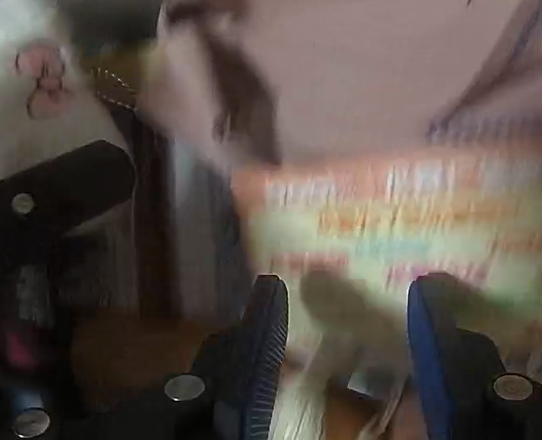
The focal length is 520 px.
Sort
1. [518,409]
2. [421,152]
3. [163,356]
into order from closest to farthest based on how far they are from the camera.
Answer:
[518,409] → [421,152] → [163,356]

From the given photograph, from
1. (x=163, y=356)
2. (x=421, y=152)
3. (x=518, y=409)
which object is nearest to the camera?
(x=518, y=409)

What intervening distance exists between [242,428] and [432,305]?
49mm

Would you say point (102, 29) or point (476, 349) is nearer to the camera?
point (476, 349)

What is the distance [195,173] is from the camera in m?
0.174

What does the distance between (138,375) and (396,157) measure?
0.395 ft

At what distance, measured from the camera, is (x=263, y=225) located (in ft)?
0.458

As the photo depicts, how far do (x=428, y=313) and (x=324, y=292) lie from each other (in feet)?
0.116

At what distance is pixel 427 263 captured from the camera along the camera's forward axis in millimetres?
118

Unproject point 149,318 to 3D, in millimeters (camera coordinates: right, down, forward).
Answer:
(-43, 35, 178)

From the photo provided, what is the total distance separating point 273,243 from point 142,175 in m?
0.066

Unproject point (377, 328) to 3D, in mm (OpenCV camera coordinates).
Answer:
(27, 28, 129)

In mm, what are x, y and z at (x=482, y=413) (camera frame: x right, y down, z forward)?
(33, 33, 75)

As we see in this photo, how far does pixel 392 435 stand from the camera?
0.445 feet

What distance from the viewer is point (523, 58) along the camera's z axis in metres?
0.104

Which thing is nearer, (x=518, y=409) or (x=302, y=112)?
(x=518, y=409)

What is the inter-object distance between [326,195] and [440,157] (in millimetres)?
30

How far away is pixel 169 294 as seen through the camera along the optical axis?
0.178 m

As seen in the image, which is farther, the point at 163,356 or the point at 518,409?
the point at 163,356

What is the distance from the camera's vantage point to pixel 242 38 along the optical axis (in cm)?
14.4

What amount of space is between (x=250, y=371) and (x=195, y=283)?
0.082 meters

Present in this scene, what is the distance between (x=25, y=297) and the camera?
0.206 metres

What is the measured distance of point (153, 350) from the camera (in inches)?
6.82
